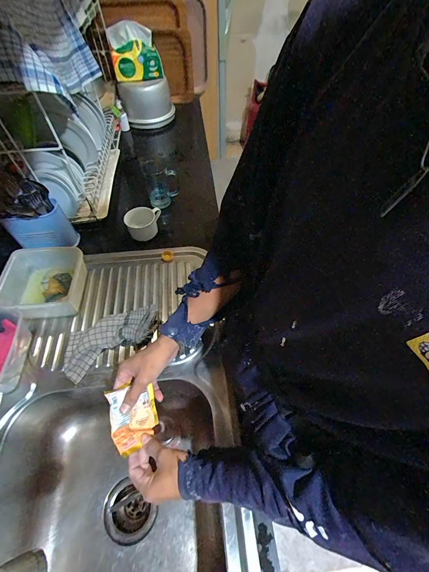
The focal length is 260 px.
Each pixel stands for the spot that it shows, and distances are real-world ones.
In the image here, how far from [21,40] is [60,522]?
3.088 feet

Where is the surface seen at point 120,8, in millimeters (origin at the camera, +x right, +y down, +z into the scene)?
(-401, -1183, 1095)

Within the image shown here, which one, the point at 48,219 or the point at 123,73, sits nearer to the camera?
the point at 48,219

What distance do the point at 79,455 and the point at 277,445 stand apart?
1.822 ft

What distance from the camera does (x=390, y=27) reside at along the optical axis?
214 millimetres

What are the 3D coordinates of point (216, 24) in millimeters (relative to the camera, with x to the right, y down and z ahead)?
(10, -1175, 1156)

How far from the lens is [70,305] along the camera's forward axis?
0.596 m

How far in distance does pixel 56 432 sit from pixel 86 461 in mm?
101

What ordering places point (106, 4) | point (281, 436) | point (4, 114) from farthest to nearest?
point (106, 4)
point (4, 114)
point (281, 436)

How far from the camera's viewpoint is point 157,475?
0.390 m

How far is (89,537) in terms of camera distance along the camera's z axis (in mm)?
561

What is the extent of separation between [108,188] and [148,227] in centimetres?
28.4

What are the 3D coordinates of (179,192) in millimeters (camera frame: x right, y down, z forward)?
(-116, -309, 852)

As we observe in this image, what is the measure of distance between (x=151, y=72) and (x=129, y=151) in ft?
1.038

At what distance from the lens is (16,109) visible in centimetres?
54.0

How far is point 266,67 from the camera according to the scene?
6.941 ft

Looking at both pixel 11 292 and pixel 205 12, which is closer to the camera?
pixel 11 292

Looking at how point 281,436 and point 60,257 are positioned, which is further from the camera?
point 60,257

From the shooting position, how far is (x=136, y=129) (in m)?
1.144

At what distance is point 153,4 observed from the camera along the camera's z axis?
112.8 cm

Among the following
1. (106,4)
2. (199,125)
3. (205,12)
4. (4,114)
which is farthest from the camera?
(199,125)

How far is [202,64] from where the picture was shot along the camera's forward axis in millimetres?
1259

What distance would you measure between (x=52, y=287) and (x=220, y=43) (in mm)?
1375
